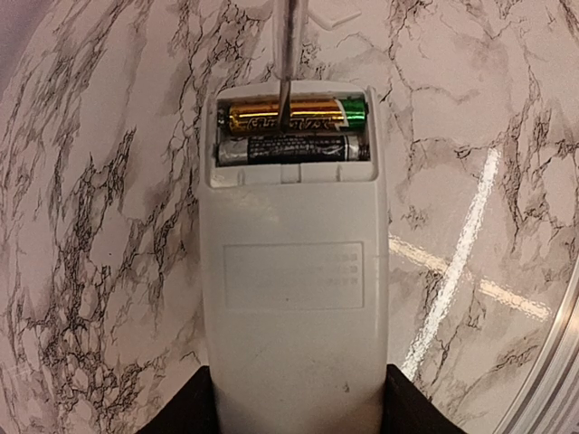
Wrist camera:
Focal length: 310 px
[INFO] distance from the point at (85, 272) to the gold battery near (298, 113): 10.2 inches
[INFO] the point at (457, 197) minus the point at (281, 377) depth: 4.4 inches
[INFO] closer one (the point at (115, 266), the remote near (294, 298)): The remote near (294, 298)
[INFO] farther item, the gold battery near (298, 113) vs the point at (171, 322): The point at (171, 322)
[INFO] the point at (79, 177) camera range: 9.5 inches
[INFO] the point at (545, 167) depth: 7.0 inches
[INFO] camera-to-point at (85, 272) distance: 9.3 inches
